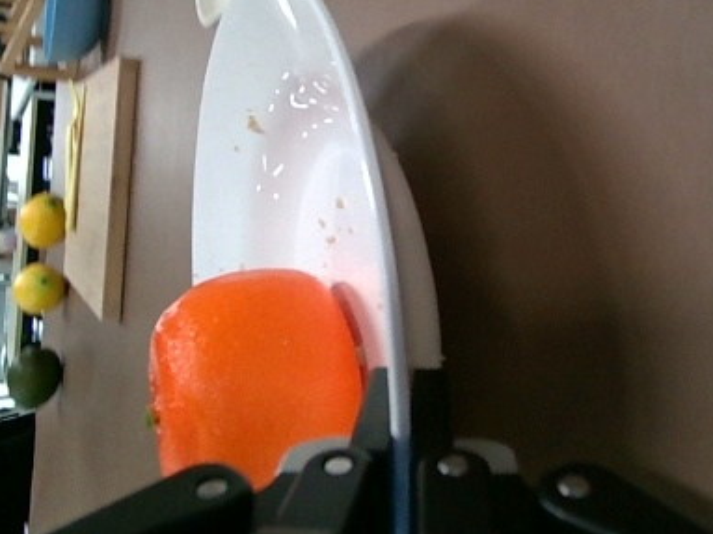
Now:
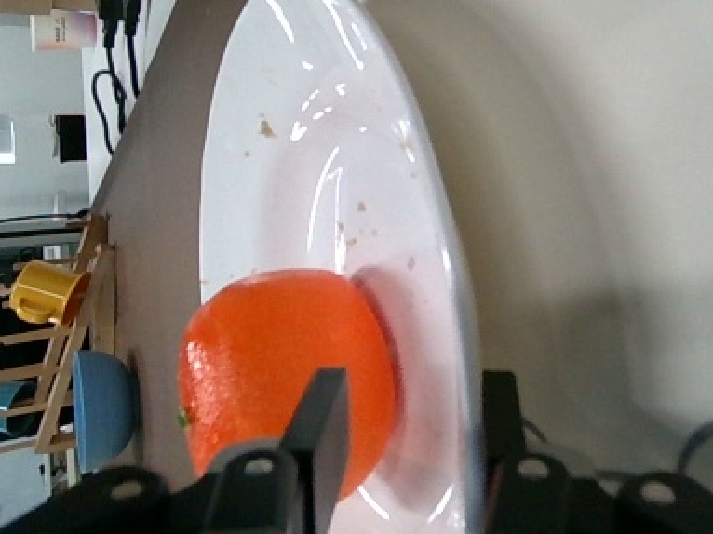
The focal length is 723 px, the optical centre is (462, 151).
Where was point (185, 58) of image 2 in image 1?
out of view
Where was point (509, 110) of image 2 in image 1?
out of view
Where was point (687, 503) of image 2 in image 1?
on the gripper
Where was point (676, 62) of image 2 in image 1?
out of view
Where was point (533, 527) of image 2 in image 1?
on the gripper
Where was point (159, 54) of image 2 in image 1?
out of view
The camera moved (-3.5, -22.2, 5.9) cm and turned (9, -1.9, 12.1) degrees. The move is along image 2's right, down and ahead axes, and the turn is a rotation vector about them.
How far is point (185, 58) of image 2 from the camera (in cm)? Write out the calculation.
Same point in image 1: out of view, so can't triangulate
Estimated depth ≈ 54.0 cm
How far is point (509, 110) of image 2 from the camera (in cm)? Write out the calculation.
Same point in image 1: out of view, so can't triangulate
Estimated depth ≈ 18.5 cm
